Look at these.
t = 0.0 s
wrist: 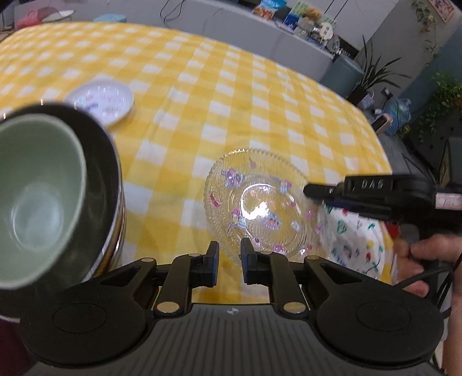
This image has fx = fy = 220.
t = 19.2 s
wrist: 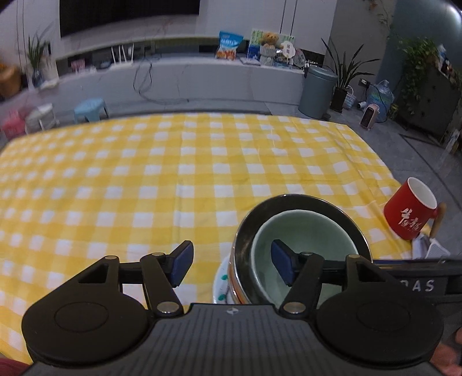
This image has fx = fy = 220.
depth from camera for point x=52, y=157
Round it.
Roughly 38 centimeters
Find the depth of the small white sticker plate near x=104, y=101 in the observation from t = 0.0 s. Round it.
Roughly 22 centimeters
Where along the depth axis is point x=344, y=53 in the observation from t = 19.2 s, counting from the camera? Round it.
Roughly 152 centimeters
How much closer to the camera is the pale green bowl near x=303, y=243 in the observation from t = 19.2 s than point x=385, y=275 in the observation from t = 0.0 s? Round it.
7 centimeters
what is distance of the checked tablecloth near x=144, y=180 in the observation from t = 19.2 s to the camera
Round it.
Roughly 36 centimeters
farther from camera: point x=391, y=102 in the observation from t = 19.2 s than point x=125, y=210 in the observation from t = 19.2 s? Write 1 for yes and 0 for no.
1
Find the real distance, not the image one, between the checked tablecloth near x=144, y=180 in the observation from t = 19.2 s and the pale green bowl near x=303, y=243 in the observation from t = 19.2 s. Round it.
Roughly 29 centimeters
